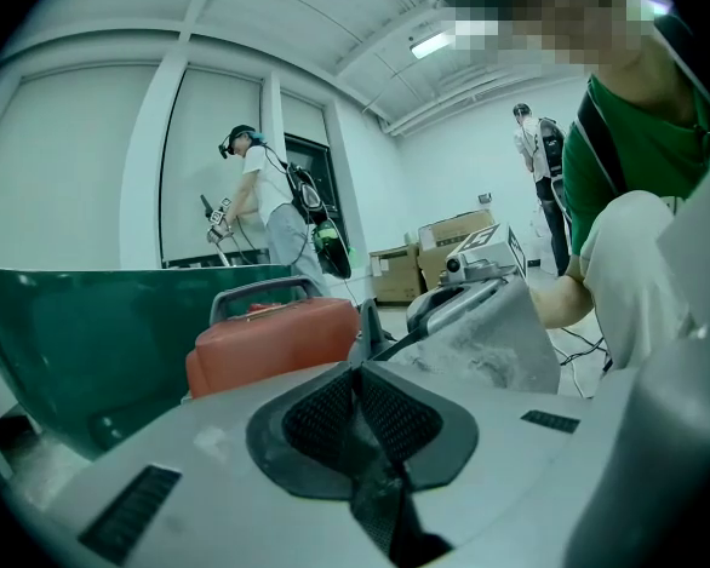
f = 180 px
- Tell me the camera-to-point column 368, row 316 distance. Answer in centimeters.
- About 16.2 centimeters.
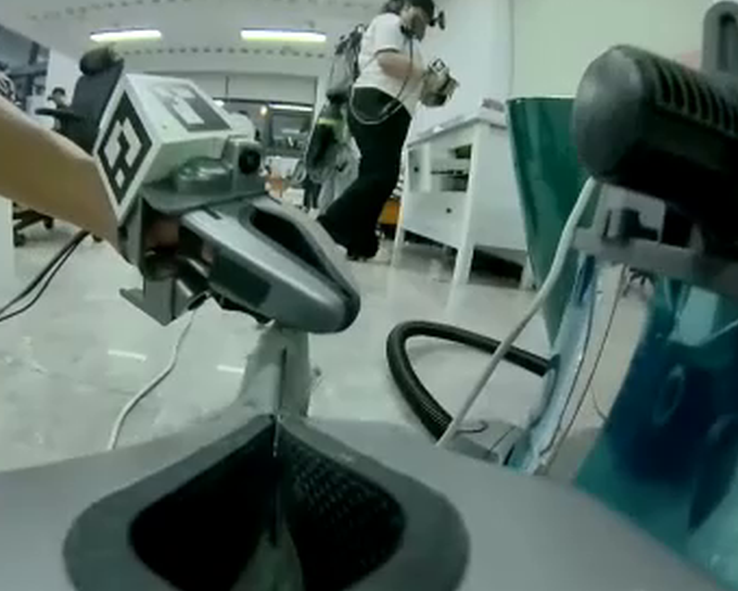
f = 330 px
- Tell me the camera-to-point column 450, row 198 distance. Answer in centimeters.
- About 166.8 centimeters.
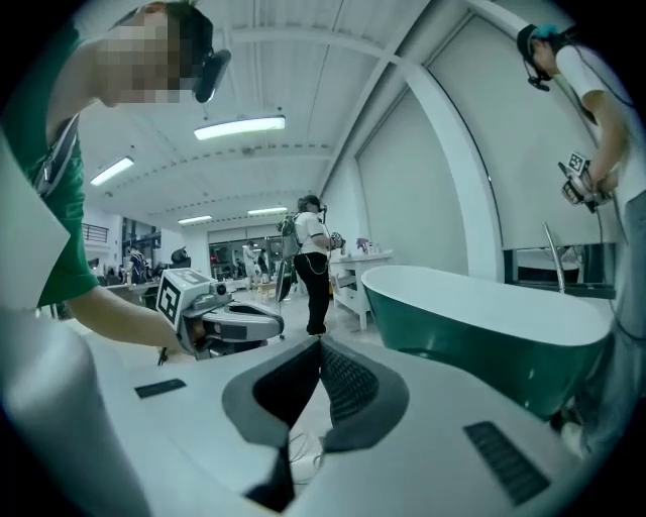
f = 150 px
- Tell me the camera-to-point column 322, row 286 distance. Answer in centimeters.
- About 142.5 centimeters.
